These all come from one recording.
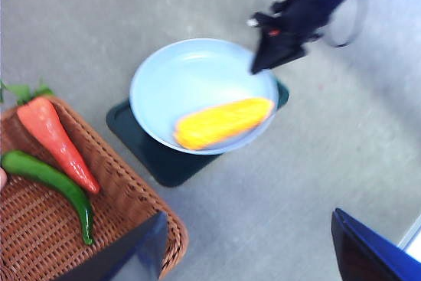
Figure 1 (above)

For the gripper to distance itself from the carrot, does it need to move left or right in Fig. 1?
right
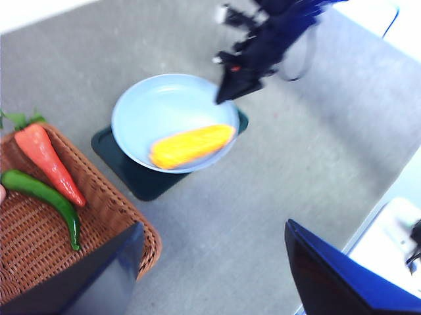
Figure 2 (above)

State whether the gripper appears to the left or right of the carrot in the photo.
right
